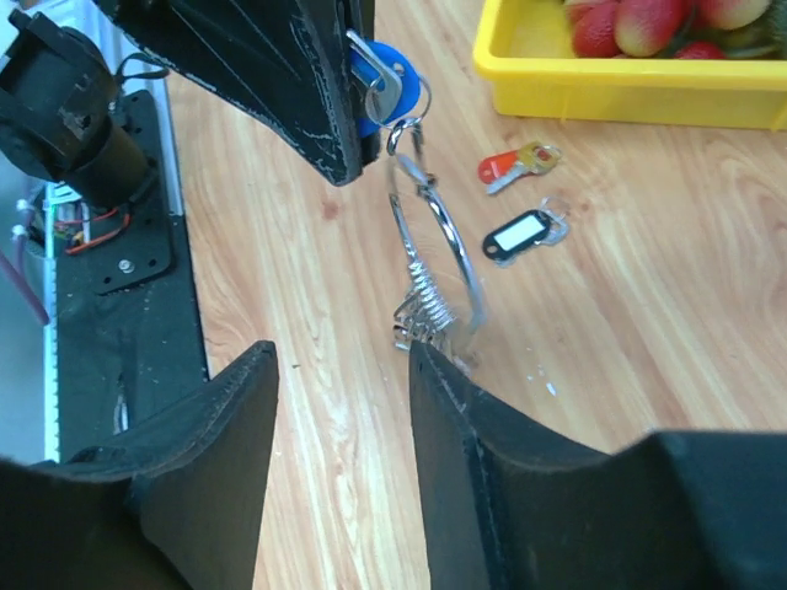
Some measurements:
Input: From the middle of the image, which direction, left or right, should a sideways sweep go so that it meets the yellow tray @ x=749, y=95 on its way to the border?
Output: right
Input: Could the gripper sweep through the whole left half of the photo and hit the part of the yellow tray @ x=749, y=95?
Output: no
